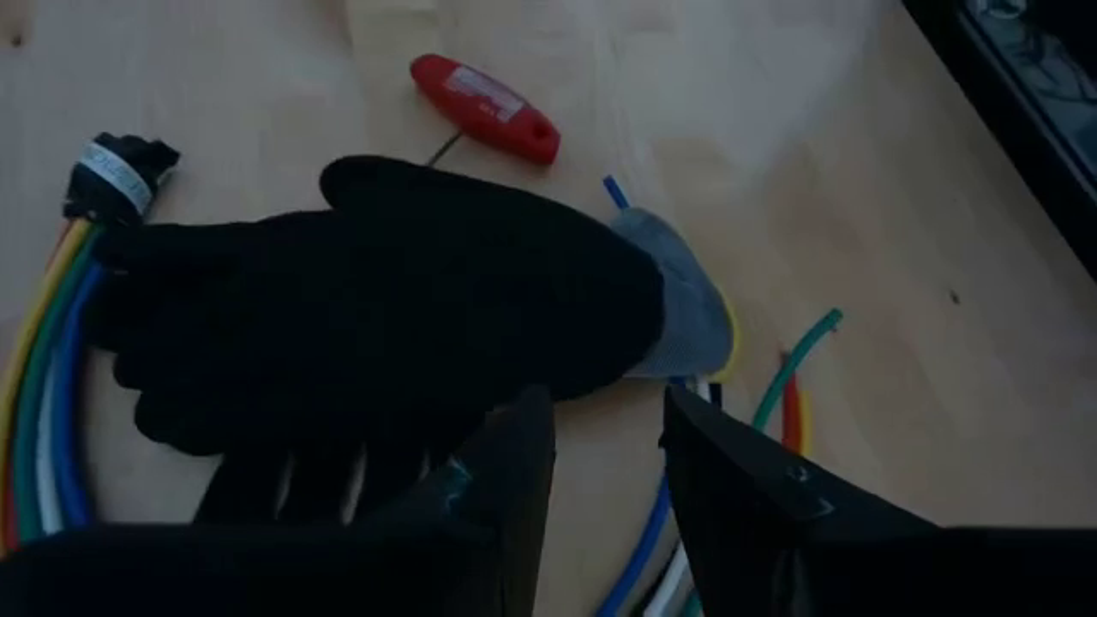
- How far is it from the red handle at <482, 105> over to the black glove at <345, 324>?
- 12.5 cm
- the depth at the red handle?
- 24.3 cm
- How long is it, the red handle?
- 7.5 cm
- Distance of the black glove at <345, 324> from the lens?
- 16.7 cm
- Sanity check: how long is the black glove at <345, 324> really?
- 18.8 cm
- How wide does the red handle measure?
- 2.7 cm
